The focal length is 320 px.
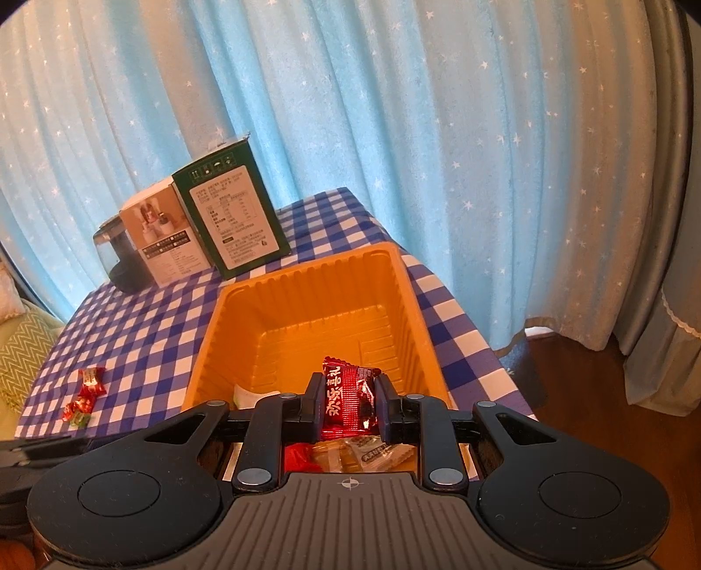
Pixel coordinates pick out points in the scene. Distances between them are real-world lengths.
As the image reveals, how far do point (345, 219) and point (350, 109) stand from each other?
317 millimetres

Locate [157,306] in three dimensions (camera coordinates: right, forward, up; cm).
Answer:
(-35.5, 53.8, -0.6)

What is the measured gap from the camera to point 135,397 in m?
0.367

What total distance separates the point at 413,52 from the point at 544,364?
1094mm

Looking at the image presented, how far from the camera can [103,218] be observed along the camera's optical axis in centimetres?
83.8

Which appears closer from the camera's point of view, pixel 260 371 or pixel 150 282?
pixel 260 371

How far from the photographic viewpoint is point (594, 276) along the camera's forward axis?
872 millimetres

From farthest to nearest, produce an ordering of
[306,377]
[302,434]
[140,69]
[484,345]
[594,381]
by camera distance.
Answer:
[594,381], [140,69], [306,377], [484,345], [302,434]

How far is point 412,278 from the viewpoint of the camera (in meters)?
0.408

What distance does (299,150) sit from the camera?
27.28 inches

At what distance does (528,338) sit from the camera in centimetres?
115.7

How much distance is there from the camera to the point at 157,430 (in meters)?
0.069

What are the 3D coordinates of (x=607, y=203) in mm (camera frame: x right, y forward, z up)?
(760, 713, 294)

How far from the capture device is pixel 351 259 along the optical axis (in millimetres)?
363

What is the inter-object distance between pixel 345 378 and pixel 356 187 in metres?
0.709

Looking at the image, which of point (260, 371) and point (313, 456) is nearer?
point (313, 456)

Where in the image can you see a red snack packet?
(349, 400)

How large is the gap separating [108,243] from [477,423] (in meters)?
0.763
